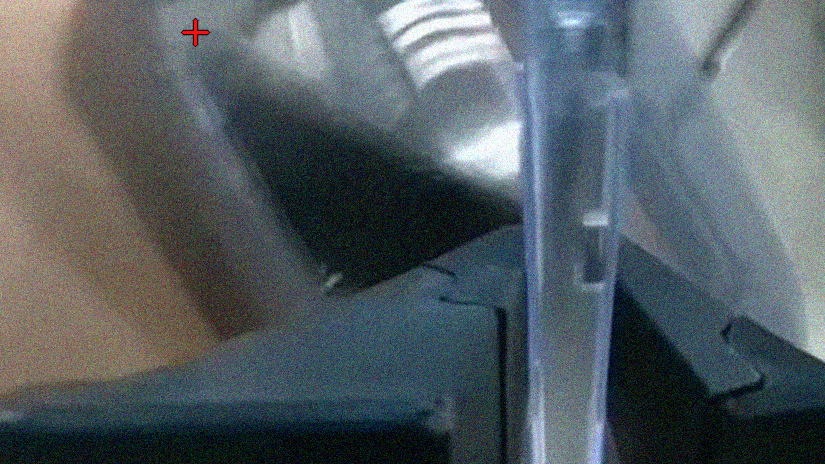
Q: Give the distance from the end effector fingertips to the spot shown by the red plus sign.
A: 4.7 in
